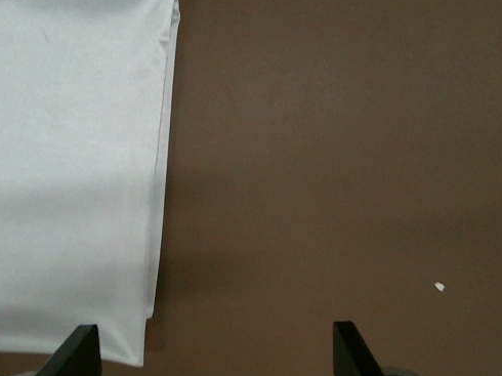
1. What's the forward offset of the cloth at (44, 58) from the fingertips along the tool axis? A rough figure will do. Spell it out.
twenty centimetres
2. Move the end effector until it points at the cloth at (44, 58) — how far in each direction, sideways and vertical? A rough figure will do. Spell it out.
left sixteen centimetres, up fifteen centimetres
